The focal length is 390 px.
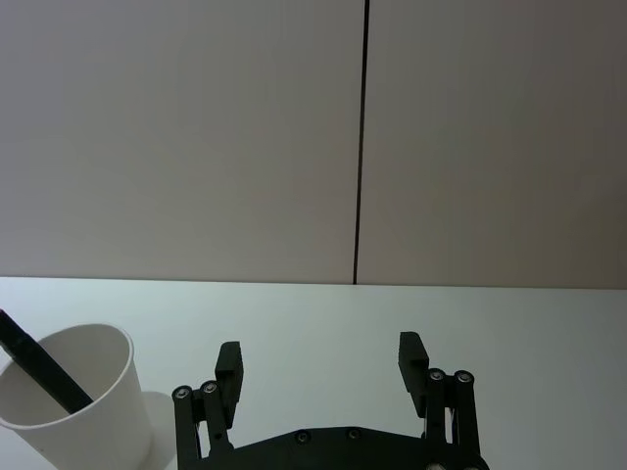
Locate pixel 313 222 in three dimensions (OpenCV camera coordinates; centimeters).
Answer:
(-0.3, -1.7, 53.9)

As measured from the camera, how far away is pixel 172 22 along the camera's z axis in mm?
418

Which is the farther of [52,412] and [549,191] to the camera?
[549,191]

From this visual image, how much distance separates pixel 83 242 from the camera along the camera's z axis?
57.4 cm

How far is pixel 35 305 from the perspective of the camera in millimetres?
542

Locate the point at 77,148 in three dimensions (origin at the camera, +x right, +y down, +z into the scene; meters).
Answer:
(-0.310, -0.113, 0.497)

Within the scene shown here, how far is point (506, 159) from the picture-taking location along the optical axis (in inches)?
18.79

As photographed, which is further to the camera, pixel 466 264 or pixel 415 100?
pixel 466 264

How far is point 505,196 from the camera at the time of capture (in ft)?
1.649

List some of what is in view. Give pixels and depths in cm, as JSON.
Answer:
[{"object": "cup", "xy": [103, 424], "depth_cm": 29.3}]

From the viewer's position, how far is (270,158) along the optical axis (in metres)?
0.493

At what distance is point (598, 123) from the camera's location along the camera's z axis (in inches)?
17.69

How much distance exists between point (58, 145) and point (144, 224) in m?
0.146

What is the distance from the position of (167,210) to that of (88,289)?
0.579 feet

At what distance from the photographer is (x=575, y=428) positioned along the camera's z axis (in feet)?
1.278

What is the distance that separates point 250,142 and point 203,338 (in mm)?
256

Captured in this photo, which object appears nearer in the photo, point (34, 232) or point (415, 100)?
point (415, 100)

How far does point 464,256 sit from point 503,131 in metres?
0.181
